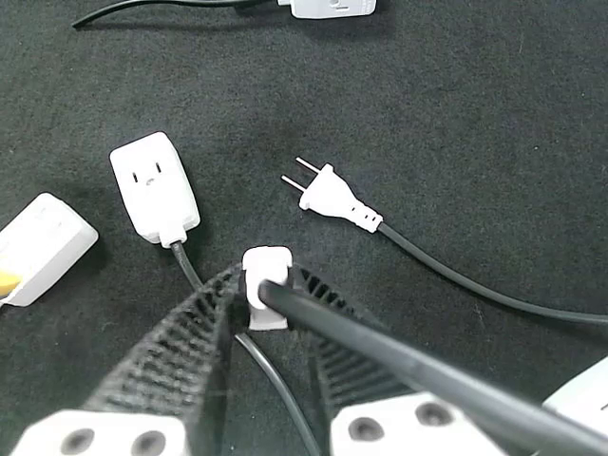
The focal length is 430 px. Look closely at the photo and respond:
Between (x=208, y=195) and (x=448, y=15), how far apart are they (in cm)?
17.2

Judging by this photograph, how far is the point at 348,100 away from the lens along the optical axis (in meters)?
0.236

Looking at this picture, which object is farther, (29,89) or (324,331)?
(29,89)

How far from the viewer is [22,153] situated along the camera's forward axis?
24.2 centimetres

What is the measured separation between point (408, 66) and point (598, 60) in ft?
0.331

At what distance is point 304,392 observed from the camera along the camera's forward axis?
0.612 feet

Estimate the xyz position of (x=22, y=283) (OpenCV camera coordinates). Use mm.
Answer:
(-125, 28, 197)

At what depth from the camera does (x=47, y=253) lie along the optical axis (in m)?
0.198

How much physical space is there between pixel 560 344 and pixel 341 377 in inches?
5.57

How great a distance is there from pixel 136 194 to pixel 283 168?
0.241ft

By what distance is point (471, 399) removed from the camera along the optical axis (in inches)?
2.89

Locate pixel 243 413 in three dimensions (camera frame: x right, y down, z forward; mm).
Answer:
(-23, 82, 185)

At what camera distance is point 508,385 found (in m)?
0.180

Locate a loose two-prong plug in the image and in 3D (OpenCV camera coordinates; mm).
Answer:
[332,197], at (17, -12, 207)

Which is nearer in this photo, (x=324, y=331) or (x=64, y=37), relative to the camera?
(x=324, y=331)

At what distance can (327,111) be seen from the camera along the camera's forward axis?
234 millimetres

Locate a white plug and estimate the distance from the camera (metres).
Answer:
(267, 263), 0.131 metres

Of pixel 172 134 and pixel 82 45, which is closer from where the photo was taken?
pixel 172 134

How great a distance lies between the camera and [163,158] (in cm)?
21.0
